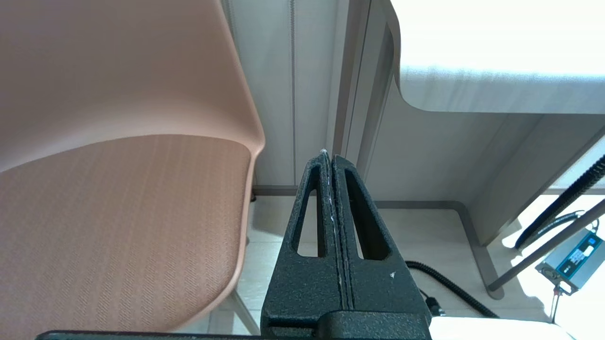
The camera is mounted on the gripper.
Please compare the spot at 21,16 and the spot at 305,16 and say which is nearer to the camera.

the spot at 21,16

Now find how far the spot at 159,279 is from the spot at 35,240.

20.0 cm

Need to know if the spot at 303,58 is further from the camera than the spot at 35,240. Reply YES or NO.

YES

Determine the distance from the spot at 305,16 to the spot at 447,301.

82.0 cm

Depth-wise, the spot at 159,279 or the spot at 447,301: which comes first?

the spot at 159,279

